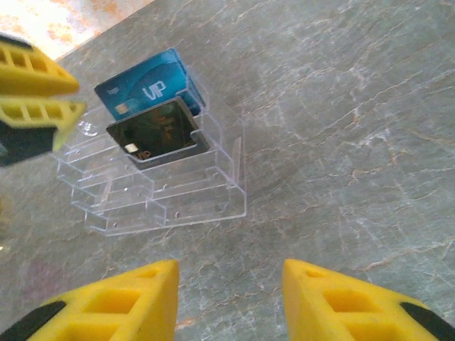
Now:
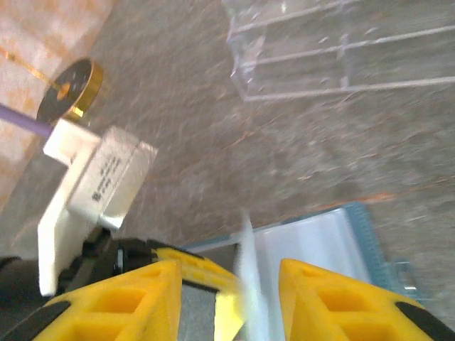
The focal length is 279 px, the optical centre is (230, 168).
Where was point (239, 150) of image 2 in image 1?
hidden
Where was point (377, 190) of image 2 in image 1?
[185, 316]
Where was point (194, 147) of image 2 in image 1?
[74, 283]
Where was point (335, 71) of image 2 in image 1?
[158, 209]
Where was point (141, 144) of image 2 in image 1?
moved
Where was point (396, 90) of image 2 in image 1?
[193, 227]
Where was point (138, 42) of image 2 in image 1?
[28, 170]
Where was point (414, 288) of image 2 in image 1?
out of view
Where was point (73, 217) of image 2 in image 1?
out of view
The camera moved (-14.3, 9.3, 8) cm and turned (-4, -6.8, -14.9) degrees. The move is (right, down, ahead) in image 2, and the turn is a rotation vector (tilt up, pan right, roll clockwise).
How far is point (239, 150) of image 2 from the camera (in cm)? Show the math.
Same point in image 1: hidden, so can't triangulate
Estimated depth ≈ 26.4 cm
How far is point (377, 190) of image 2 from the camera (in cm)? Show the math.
Same point in image 1: (185, 316)
Lens distortion: small
With the camera's turn undone = (185, 316) rotated by (4, 6.8, 14.9) degrees = (187, 278)
Disparity in x = 187 − 377 = -190 px
Pixels from centre = 187 − 230 = -43 px
Depth = (focal length × move right − pixels from centre × move ahead) ÷ disparity = (279 × (-14.3) − (-43) × 8) ÷ (-190) = (-3989.7 − (-344)) ÷ (-190) = -3645.7 ÷ (-190) = 19.2 cm
